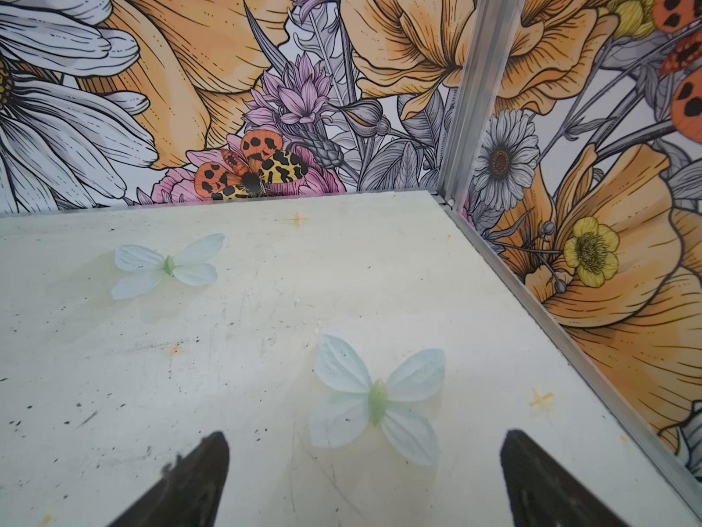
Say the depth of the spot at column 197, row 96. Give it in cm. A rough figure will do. about 37 centimeters
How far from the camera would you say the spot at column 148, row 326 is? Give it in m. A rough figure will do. about 0.25 meters
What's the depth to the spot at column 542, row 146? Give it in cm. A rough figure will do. about 33 centimeters
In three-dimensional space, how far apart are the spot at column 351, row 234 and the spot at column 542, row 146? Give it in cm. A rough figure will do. about 24 centimeters
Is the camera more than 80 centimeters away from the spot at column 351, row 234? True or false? false
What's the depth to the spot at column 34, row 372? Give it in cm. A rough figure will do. about 22 centimeters
